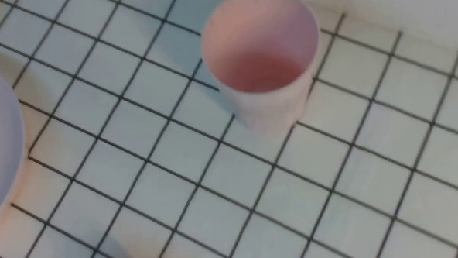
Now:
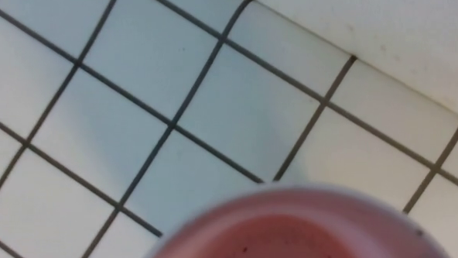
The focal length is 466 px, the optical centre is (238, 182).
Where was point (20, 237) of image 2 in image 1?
[138, 127]
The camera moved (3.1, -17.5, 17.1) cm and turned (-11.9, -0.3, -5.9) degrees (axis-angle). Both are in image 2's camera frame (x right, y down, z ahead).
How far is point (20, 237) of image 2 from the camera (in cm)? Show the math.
In image 1: (138, 127)
Lens distortion: small
Corrected for the turn = (138, 127) rotated by (11.9, 0.3, 5.9) degrees = (147, 15)
Shift in y = 15 − 237 = -222 px
Pixels from centre = 15 − 182 = -167 px
Depth = (focal length × move down − pixels from centre × move ahead) ÷ shift = (466 × (-17.5) − (-167) × 17.1) ÷ (-222) = (-8155 − (-2855.7)) ÷ (-222) = -5299.3 ÷ (-222) = 23.9 cm
